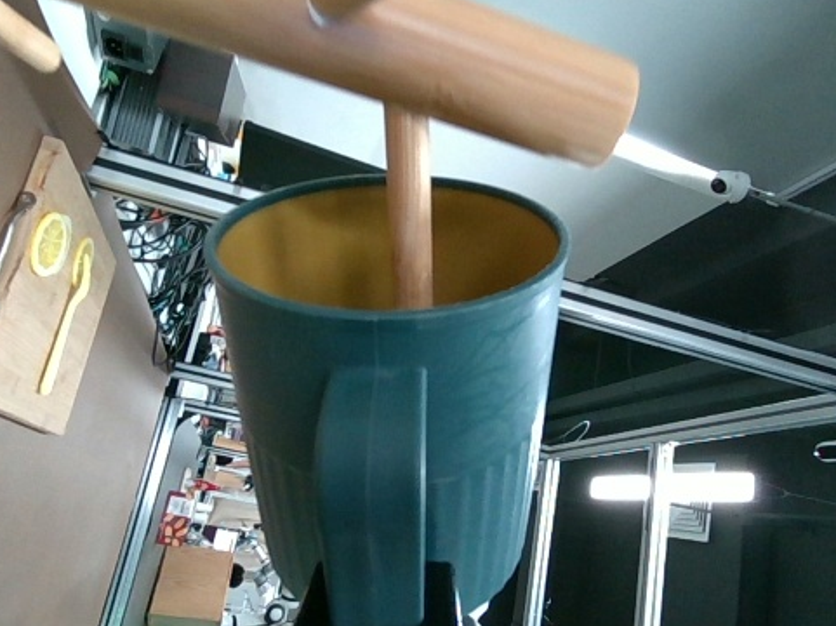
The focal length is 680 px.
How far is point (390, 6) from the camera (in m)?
0.123
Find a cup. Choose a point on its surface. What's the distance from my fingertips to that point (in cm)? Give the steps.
Where the fingertips would meet: at (383, 599), depth ≈ 16.4 cm
Cup: at (391, 423), depth ≈ 11.1 cm
Ahead = object depth − fingertip depth = 11.1 − 16.4 = -5.3 cm
Right of the fingertips ≈ 0.5 cm
Down from the fingertips ≈ -4.9 cm
Total distance = √(ahead² + right² + down²) = √((-5.3)² + 0.5² + (-4.9)²) = 7.2 cm
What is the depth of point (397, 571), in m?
0.117
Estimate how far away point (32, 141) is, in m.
0.575
